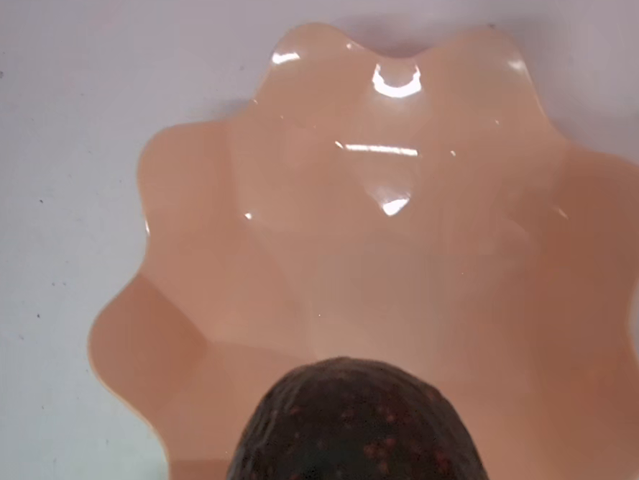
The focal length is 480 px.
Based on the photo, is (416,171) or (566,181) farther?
(416,171)

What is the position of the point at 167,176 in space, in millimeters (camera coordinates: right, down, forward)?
(-77, -30, 260)

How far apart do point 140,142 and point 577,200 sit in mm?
277

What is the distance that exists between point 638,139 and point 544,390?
152 mm

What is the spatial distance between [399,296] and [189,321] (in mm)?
112

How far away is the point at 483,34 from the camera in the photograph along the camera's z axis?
0.23m

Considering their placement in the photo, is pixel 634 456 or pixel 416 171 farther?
pixel 416 171

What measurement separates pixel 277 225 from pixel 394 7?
16.4cm

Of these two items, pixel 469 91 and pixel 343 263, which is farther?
pixel 343 263

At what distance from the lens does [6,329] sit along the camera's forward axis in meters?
0.33

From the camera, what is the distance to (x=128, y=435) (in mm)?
285

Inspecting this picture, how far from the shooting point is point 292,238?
282 millimetres

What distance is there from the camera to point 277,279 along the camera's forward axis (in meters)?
0.28

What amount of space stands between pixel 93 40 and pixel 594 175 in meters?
0.36

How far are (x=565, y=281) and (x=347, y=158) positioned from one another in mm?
131

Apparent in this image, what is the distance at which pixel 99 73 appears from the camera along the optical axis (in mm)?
375

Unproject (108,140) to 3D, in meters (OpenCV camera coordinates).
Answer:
(-0.144, -0.063, 0.354)

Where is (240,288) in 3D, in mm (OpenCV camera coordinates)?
(-43, 26, 273)

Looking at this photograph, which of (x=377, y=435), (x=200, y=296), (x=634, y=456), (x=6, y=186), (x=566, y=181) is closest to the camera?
(x=377, y=435)

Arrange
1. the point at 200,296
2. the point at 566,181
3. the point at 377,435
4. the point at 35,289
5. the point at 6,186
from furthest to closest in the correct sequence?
the point at 6,186 > the point at 35,289 > the point at 200,296 > the point at 566,181 > the point at 377,435

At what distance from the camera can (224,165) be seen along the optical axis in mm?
272

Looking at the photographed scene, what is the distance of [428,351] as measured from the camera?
9.82 inches

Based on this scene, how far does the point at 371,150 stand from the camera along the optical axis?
274mm
